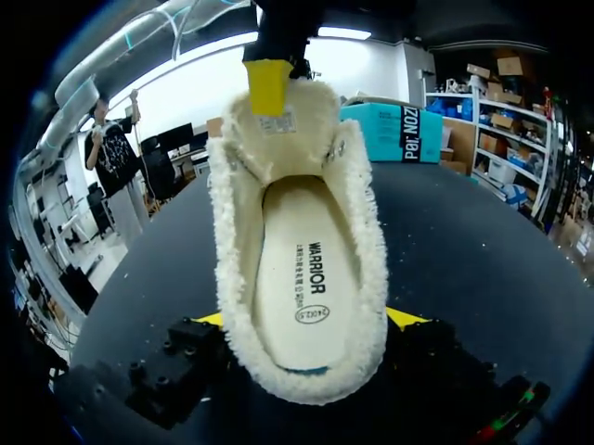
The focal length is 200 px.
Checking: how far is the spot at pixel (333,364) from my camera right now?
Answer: Estimated at 0.063 m.
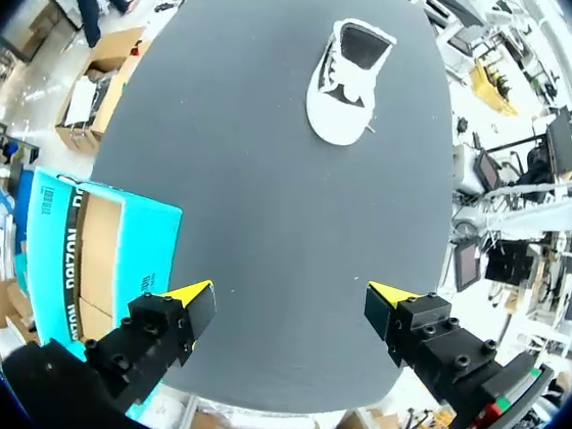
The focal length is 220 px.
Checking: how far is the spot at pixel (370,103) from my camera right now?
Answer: Estimated at 0.268 m.
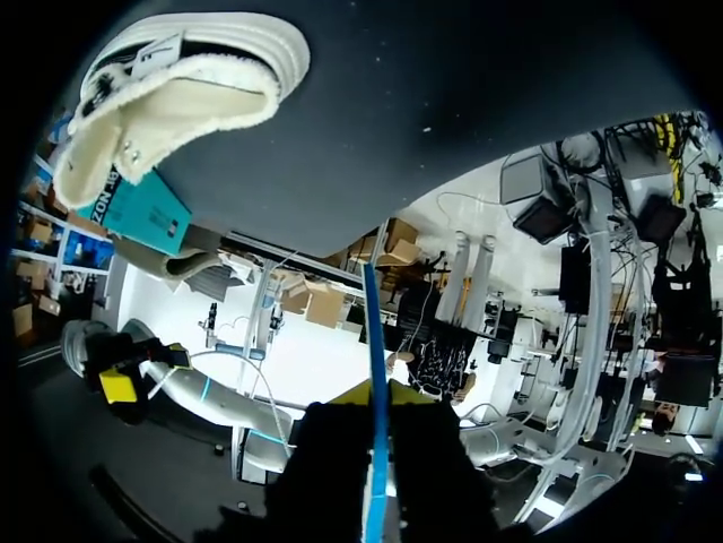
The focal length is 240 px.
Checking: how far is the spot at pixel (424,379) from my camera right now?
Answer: Estimated at 1.766 m.
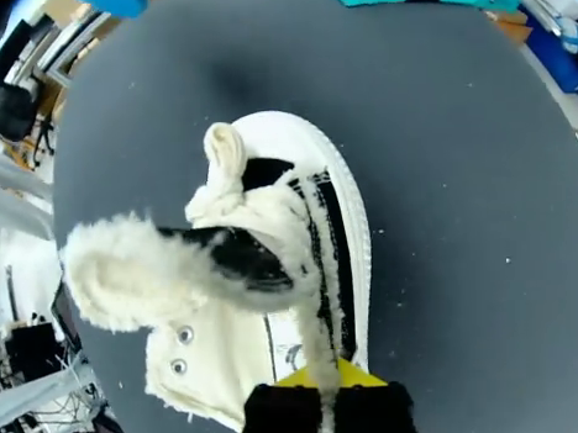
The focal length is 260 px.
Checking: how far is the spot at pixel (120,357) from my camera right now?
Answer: Estimated at 0.203 m.
